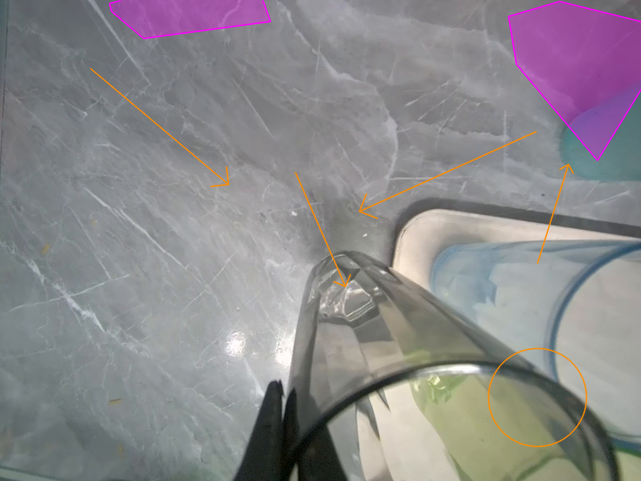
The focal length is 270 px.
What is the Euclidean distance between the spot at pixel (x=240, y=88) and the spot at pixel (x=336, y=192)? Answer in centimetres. 12.8 cm
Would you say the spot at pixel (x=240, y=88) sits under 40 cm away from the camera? Yes
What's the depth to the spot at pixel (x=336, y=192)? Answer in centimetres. 25.8 cm
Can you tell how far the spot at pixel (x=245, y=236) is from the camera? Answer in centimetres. 25.6 cm
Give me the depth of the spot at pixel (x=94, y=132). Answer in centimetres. 24.1 cm
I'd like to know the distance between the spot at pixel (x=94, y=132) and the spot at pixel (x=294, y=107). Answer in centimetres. 19.5 cm
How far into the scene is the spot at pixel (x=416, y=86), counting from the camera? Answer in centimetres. 25.5 cm
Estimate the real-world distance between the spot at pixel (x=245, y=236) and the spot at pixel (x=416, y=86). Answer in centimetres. 20.3 cm
